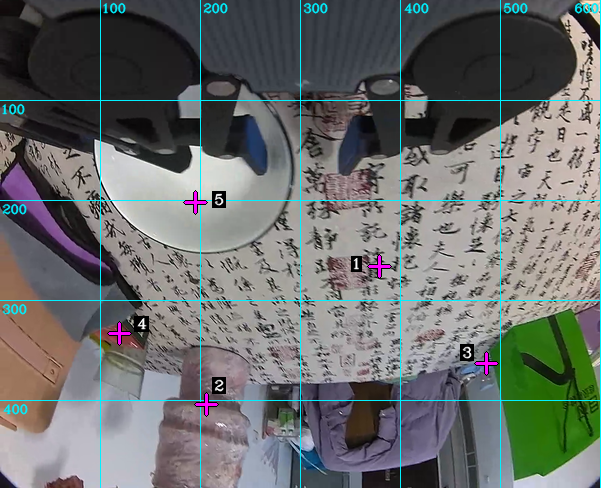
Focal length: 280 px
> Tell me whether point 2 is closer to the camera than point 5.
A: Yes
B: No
B
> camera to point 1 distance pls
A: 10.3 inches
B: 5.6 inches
A
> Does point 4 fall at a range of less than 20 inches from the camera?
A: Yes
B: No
A
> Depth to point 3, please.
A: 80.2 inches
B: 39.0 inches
A
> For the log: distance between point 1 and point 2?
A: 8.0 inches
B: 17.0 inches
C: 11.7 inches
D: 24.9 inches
C
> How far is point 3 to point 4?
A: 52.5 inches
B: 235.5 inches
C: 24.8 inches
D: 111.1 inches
D
